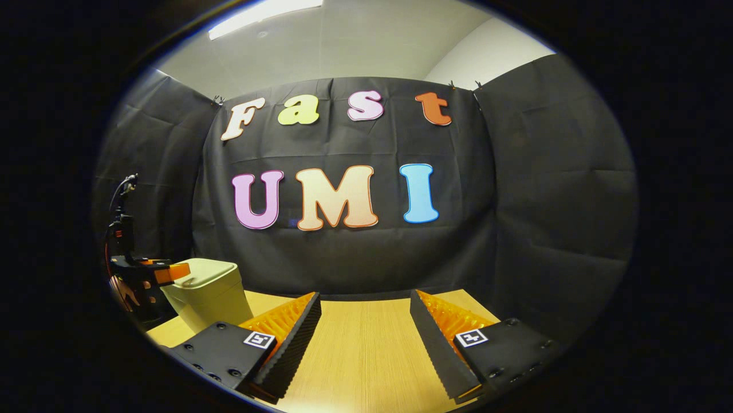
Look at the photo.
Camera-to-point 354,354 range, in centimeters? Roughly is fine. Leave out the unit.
39
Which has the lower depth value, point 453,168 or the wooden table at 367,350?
wooden table at 367,350
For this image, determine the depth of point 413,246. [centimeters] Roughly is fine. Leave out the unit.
85
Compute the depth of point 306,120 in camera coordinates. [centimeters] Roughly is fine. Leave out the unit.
83
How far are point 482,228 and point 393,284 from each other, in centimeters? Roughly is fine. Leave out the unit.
57
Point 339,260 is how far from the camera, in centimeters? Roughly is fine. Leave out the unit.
85
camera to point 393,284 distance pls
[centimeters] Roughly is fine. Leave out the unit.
87
